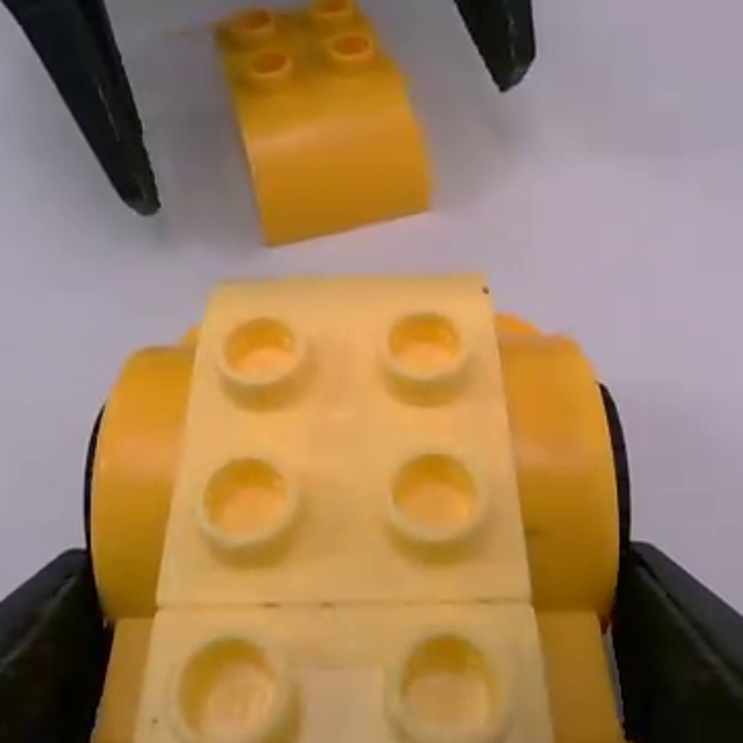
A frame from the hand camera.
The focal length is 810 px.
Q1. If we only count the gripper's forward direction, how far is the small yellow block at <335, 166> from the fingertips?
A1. 75 millimetres

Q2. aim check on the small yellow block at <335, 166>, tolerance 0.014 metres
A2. nope

